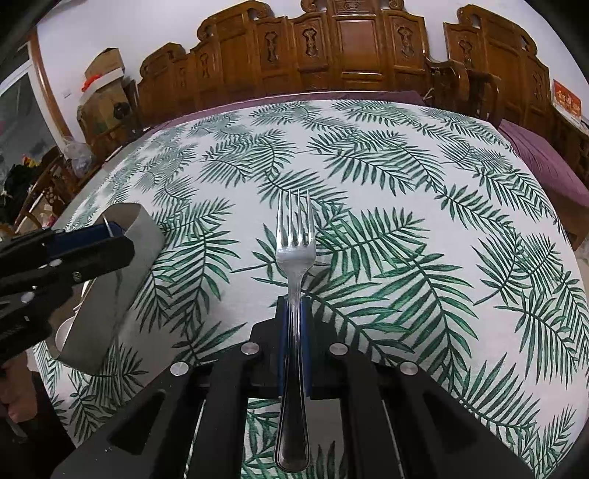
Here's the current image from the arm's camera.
Prompt: The surface at (166,282) and the metal fork at pixel (296,257): which of them is farther from the lens?
Response: the surface at (166,282)

Prompt: From this vantage point, how far off is the surface at (148,145)?
Response: 0.602 meters

Prompt: Can you tell if the surface at (225,108) is closer to the camera than the surface at (341,103)?
Response: no

Prompt: depth from camera for the surface at (221,363)
Response: 0.069 meters

Prompt: Give me the depth of the surface at (406,340).
Response: 0.134 meters

Prompt: Given 0.056 meters, is the surface at (258,334) nearer the camera than that?
Response: no

